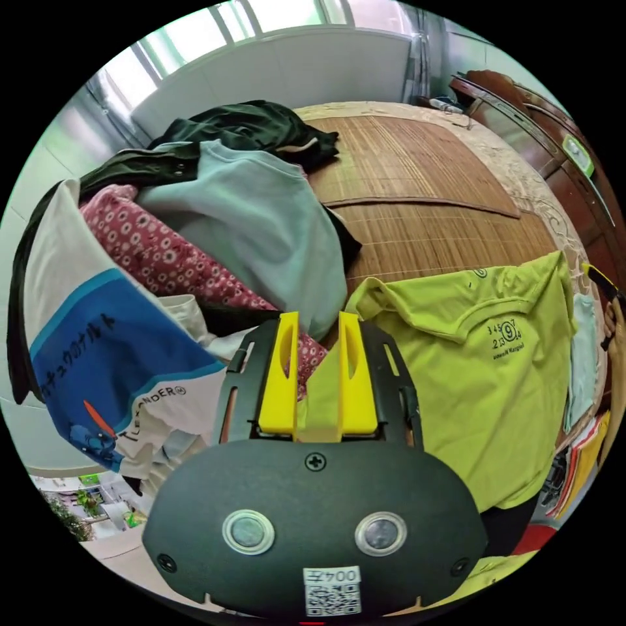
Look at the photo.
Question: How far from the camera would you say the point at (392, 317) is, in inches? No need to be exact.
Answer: 13 inches

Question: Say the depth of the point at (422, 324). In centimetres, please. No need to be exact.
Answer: 32 centimetres

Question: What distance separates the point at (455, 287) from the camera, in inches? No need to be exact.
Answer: 13 inches

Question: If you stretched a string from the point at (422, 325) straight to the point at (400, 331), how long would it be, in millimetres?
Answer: 45 millimetres

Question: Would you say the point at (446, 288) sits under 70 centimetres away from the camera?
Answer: yes

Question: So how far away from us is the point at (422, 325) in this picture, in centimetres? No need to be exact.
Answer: 32 centimetres

